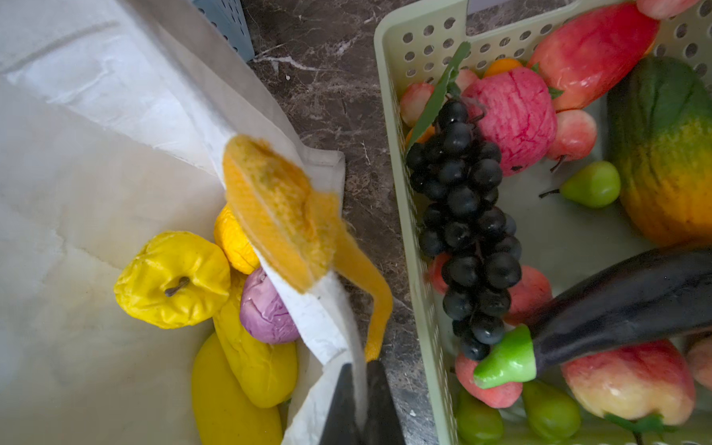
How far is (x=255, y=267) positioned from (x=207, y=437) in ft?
0.377

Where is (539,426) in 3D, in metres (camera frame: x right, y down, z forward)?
(0.121, 0.126, 0.173)

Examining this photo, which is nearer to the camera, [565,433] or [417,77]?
[565,433]

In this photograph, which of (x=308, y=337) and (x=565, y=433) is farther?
(x=565, y=433)

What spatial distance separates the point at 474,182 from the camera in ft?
0.515

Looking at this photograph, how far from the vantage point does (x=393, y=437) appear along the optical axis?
0.061 metres

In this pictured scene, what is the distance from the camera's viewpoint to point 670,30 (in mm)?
181

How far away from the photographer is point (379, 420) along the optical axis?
0.218ft

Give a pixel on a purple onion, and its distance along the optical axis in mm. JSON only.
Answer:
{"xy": [266, 308], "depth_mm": 173}

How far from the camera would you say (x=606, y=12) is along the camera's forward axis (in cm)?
17.9

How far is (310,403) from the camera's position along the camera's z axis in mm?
85

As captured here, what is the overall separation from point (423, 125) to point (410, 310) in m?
0.142

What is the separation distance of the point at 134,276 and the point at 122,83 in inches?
4.32

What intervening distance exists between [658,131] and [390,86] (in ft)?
0.567

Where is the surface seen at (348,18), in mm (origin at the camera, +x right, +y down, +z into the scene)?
(-8, -214, 299)

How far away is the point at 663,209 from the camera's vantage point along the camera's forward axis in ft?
0.532

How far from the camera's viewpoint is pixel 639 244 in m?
0.193

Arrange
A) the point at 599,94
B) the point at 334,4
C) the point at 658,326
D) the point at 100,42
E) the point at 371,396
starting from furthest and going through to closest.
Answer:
the point at 334,4 → the point at 599,94 → the point at 658,326 → the point at 100,42 → the point at 371,396
